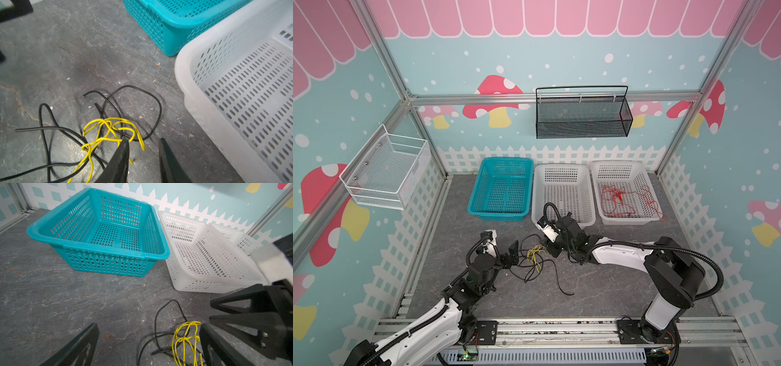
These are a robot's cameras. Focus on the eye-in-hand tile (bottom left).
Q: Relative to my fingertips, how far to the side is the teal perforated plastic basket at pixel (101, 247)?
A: For the teal perforated plastic basket at pixel (101, 247): 0.083 m to the left.
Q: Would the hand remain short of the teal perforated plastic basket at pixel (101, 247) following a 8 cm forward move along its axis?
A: yes
